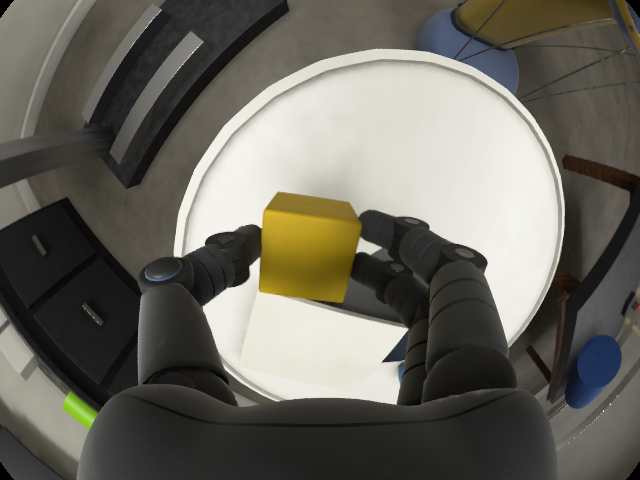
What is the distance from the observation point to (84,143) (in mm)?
602

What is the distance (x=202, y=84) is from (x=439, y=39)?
104.4 centimetres

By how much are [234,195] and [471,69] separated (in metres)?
0.459

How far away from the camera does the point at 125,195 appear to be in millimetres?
1051

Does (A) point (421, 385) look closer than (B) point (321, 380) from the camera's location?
Yes

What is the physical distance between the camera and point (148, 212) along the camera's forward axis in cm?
110.0

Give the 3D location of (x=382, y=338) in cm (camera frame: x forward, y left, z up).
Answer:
(45.6, -13.3, -20.9)

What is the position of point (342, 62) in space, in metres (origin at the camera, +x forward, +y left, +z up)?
(0.269, -0.032, 0.255)

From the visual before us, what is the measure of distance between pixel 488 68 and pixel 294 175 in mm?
1058

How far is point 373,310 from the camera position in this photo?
0.461 m

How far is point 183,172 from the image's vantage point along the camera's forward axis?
1.023m

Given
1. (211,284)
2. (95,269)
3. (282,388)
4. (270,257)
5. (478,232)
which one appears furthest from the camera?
(95,269)

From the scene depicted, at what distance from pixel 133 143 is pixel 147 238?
24.37 inches

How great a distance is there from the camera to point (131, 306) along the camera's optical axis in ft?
3.647

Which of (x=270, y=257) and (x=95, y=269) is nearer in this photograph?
(x=270, y=257)

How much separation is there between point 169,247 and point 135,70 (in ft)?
3.333

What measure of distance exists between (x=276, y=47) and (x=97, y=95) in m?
0.932

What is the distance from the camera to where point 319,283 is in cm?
15.3

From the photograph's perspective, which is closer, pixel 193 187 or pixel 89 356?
pixel 193 187

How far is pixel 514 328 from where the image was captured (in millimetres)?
527

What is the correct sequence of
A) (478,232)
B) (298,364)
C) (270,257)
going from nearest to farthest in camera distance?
1. (270,257)
2. (478,232)
3. (298,364)

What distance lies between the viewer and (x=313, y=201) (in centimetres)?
16.8

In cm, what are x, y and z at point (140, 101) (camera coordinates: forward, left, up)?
(67.2, 77.0, 59.4)
